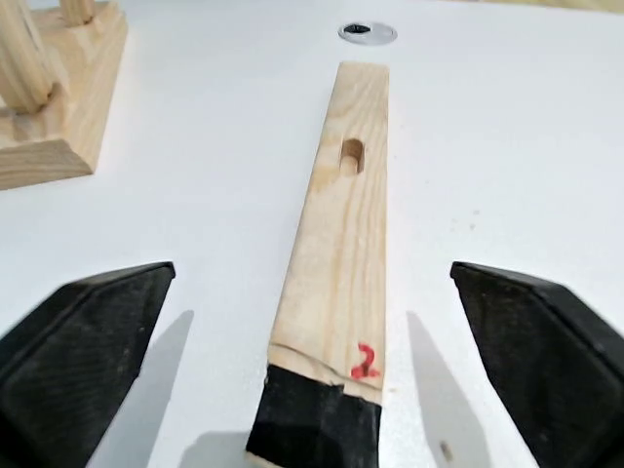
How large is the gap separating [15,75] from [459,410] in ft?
0.826

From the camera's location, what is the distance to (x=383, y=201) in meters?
0.123

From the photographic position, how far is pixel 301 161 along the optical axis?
0.586 ft

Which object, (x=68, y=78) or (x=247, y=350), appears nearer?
(x=247, y=350)

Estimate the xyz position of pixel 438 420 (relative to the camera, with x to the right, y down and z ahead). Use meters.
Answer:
(0.043, 0.058, 0.102)

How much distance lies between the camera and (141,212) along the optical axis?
0.153 m

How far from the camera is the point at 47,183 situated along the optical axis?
0.163 m

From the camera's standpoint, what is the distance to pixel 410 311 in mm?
124

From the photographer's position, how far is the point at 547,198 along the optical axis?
0.164 meters

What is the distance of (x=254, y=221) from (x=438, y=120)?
14.9cm

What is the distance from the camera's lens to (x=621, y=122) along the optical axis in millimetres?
211

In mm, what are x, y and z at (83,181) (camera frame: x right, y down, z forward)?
(-127, -39, 164)

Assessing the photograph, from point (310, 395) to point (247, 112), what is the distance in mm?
193

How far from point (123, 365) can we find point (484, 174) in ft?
0.637

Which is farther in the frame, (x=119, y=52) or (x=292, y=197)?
(x=119, y=52)

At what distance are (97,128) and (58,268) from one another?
0.103 meters

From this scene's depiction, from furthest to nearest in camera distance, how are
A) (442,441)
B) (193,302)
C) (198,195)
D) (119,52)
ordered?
(119,52), (198,195), (193,302), (442,441)

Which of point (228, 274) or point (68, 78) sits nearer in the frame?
point (228, 274)

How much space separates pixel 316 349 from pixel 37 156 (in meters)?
0.175

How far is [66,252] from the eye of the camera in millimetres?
137

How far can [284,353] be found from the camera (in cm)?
8.6

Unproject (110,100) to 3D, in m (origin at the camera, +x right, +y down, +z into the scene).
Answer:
(-0.145, -0.109, 0.214)

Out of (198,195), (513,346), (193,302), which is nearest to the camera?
(513,346)
